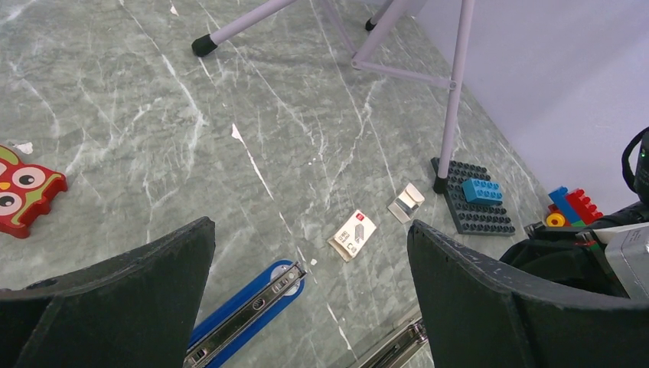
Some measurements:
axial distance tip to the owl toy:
6.4 cm
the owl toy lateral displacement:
20.1 cm left
